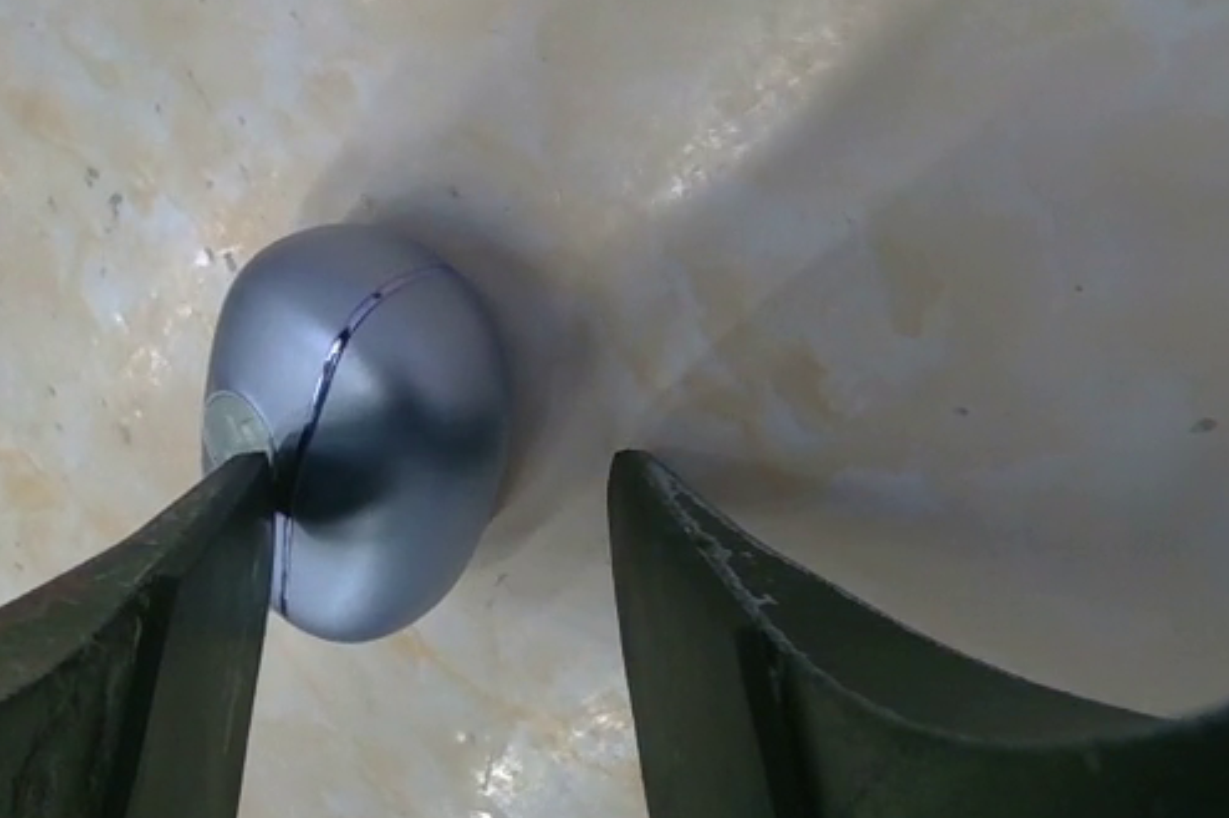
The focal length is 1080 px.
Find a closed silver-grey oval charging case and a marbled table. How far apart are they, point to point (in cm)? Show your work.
Closed silver-grey oval charging case: pixel (366, 428), depth ~ 14.2 cm
Marbled table: pixel (1036, 98), depth ~ 10.8 cm
Gap across the image ~ 8.0 cm
Depth gap = 14.2 - 10.8 = 3.4 cm
Distance = sqrt(gap across the image**2 + depth gap**2) = sqrt(8.0**2 + 3.4**2) = 8.7 cm
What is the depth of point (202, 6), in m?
0.166
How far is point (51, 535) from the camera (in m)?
0.247
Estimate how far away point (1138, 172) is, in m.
0.106
